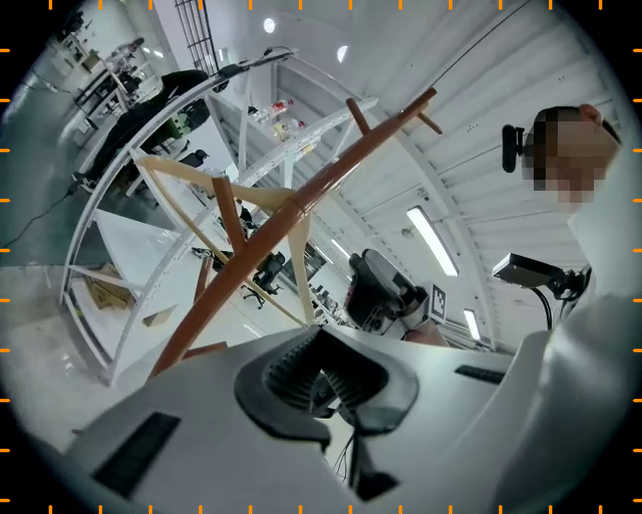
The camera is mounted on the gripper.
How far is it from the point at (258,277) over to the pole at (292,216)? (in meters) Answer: 2.97 meters
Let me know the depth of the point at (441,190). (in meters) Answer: 1.30 meters
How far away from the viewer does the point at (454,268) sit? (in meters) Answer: 1.61 meters
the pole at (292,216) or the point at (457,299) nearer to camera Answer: the pole at (292,216)
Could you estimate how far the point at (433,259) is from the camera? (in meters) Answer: 2.40 meters
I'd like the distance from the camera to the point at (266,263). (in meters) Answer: 2.92 meters
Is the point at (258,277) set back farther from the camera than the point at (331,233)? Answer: no
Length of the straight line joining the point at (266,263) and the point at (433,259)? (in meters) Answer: 3.17 meters
